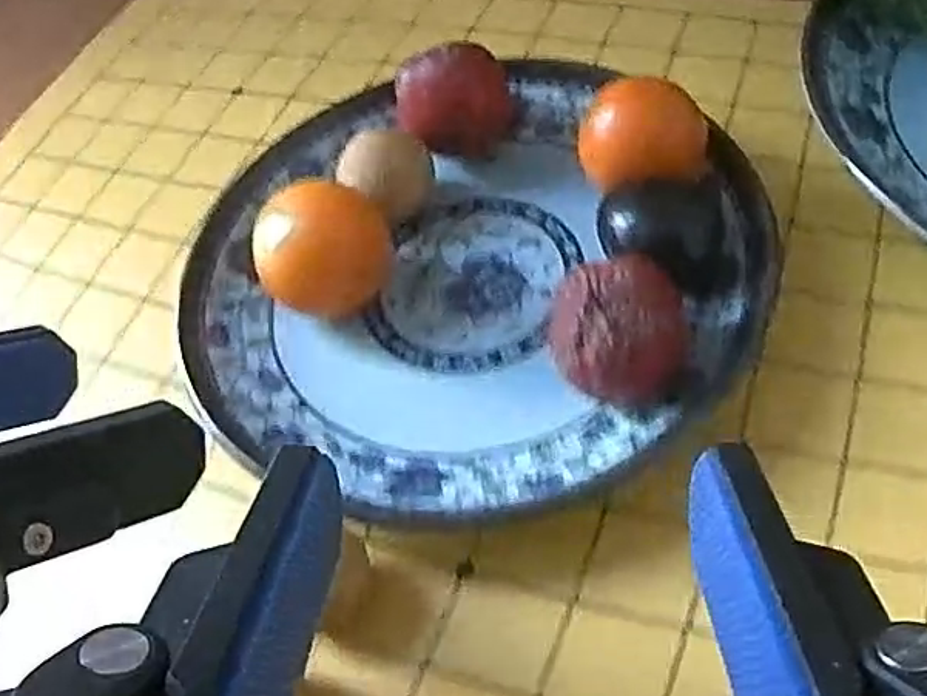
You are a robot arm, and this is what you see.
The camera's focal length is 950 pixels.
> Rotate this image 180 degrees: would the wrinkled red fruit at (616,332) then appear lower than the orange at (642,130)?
no
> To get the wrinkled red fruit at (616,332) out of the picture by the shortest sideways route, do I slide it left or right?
right
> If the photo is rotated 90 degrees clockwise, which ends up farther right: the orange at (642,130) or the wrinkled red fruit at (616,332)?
the orange
